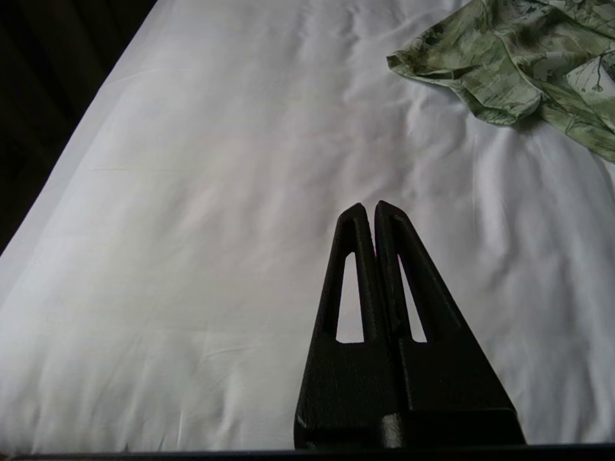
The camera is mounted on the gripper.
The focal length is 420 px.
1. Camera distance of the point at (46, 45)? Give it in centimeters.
About 126.6 cm from the camera.
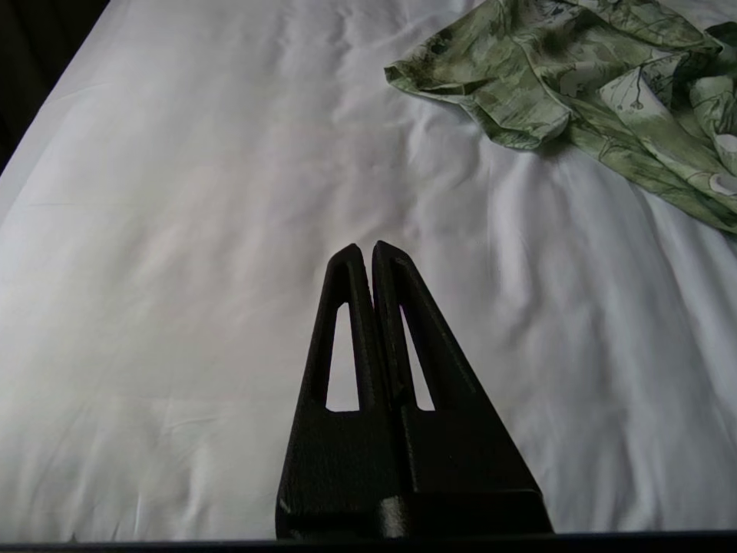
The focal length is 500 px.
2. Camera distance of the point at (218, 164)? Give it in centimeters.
About 39.5 cm from the camera.
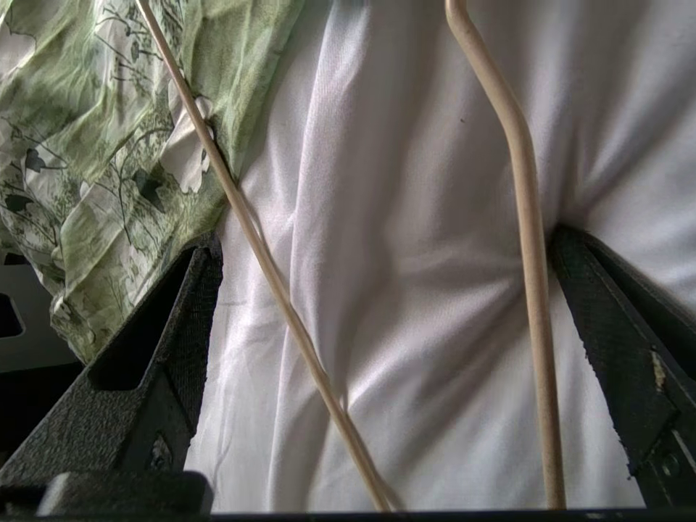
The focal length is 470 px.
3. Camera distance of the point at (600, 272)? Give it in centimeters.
About 8.2 cm from the camera.
